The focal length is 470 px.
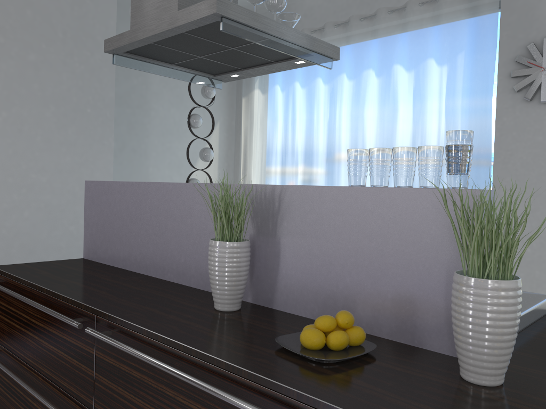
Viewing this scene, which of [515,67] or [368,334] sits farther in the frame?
[515,67]

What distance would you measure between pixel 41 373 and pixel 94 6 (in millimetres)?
3113

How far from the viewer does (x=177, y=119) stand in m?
5.62

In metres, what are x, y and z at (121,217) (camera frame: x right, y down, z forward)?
(-0.78, 0.06, 2.43)

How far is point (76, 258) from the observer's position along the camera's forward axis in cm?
391

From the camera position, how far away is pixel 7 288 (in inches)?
83.1

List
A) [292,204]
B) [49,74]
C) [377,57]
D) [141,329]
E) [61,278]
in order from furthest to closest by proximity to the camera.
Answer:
[377,57] > [49,74] > [61,278] > [292,204] > [141,329]

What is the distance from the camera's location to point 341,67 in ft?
16.7

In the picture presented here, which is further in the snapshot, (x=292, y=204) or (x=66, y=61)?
(x=66, y=61)

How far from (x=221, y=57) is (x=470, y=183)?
2.51 meters

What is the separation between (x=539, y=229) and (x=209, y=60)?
7.38ft

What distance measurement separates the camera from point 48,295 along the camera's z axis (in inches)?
74.6

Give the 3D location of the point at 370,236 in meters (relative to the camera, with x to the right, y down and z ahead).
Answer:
(0.30, 0.10, 1.43)

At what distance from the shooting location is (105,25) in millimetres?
4005

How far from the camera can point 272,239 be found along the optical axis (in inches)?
67.1

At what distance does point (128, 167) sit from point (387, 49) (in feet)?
9.79

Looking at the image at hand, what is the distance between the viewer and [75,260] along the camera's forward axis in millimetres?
2616

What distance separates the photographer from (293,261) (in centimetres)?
164

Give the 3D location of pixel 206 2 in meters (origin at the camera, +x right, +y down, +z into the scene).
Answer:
(-0.29, -0.88, 2.06)

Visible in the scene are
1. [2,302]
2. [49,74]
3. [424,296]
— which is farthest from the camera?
[49,74]

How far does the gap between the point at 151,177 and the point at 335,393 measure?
4702 mm

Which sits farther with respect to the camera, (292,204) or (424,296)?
(292,204)

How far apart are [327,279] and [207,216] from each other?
64 centimetres
